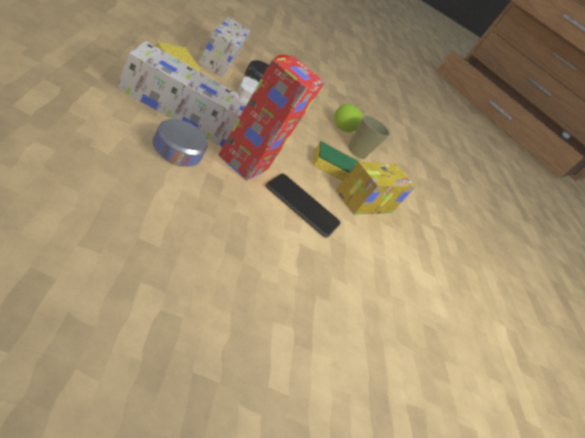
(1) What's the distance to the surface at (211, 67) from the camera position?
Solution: Roughly 105.1 centimetres
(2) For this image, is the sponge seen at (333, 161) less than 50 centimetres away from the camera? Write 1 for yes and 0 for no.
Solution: 0
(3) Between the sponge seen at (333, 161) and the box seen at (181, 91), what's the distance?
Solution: Roughly 33.6 centimetres
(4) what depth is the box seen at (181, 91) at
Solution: Roughly 81.5 centimetres
